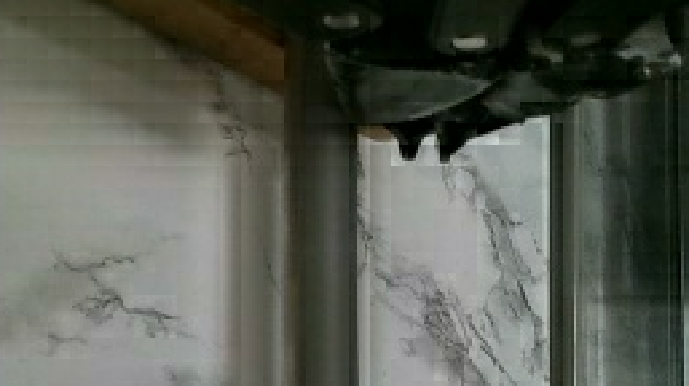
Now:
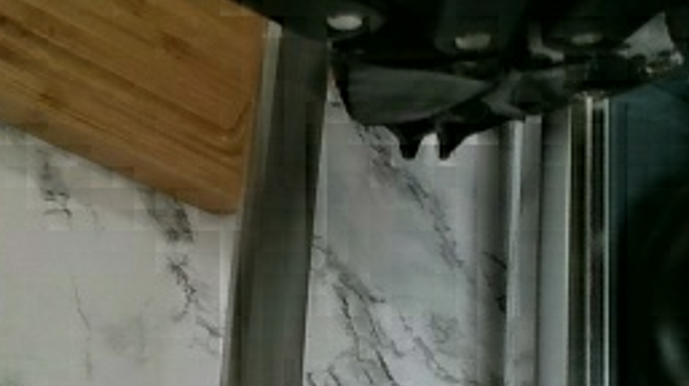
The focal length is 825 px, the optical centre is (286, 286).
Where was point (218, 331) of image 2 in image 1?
[394, 281]
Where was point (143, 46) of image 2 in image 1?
out of view
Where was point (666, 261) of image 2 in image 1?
out of view
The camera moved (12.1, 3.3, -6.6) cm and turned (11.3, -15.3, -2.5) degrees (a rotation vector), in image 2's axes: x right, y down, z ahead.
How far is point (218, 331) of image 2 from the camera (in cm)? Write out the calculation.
Match in image 1: (394, 281)
Lens distortion: small
With the camera's turn undone = (394, 281) rotated by (-11.3, 15.3, 2.5) degrees = (634, 463)
Disparity in x = 634 - 218 = 416 px
Pixels from centre = 634 - 286 = 348 px
Depth = (focal length * move right - pixels from centre * move ahead) / disparity = (825 * 12.1 - 348 * (-6.6)) / 416 = (9982.5 - (-2296.8)) / 416 = 12279.3 / 416 = 29.5 cm
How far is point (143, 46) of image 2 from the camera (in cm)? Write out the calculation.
Match in image 1: out of view, so can't triangulate
Estimated depth ≈ 27.6 cm
